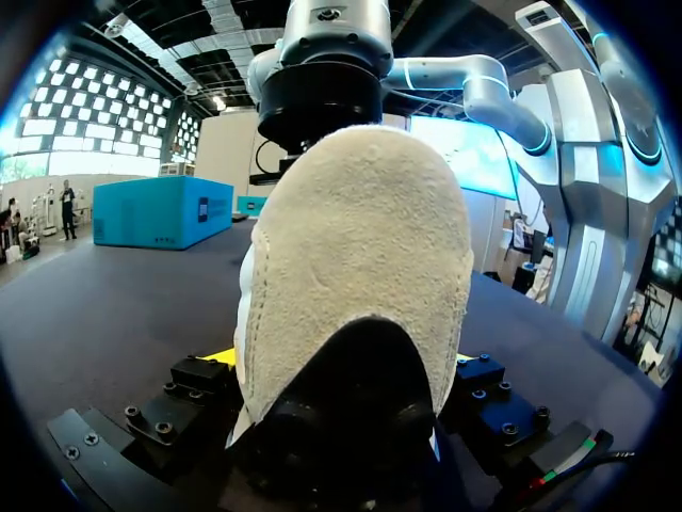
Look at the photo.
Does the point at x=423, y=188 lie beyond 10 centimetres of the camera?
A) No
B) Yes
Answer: A) No
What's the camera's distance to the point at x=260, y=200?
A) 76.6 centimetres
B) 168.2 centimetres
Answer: B) 168.2 centimetres
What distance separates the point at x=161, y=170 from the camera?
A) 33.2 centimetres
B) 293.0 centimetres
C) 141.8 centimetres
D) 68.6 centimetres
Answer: B) 293.0 centimetres
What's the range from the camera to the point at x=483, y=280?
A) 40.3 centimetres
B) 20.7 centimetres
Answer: A) 40.3 centimetres
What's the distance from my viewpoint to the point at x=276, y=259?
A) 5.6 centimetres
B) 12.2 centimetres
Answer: A) 5.6 centimetres
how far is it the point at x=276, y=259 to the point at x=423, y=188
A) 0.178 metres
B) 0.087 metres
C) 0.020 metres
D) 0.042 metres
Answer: D) 0.042 metres
